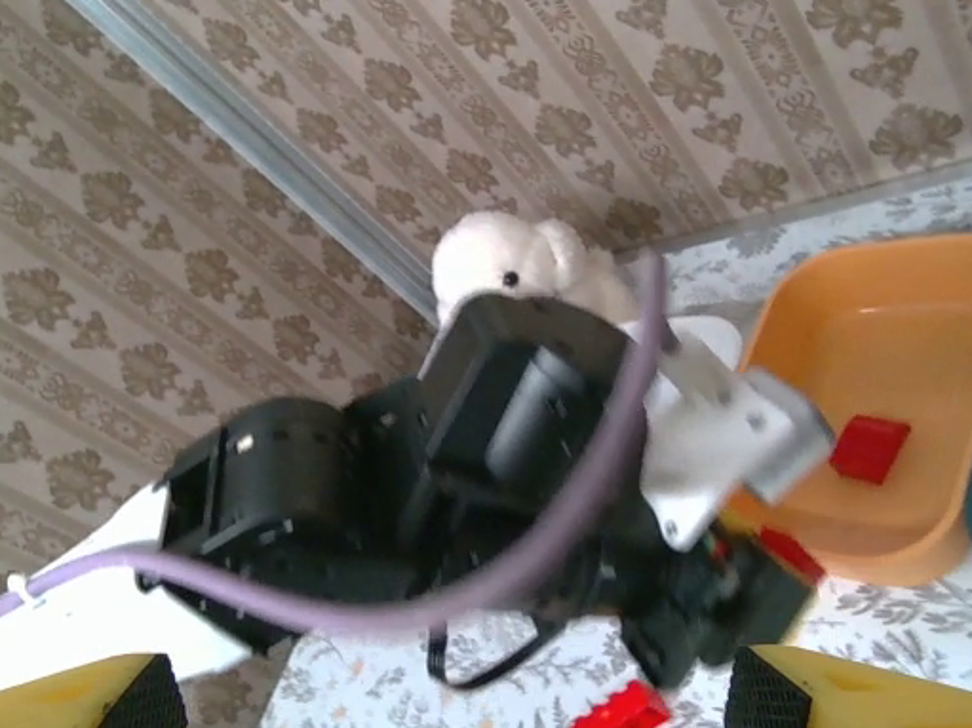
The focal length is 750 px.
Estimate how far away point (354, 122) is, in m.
0.865
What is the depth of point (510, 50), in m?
0.698
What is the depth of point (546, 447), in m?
0.242
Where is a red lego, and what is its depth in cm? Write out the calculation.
Pixel: (870, 441)
Edges: (852, 478), (882, 419)
Apparent span = √((882 - 852)² + (478 - 419)²) = 66 px
True span ≈ 4.6 cm
Distance from the camera = focal length · true span / apparent span = 750 · 4.6 / 66 = 52.3 cm
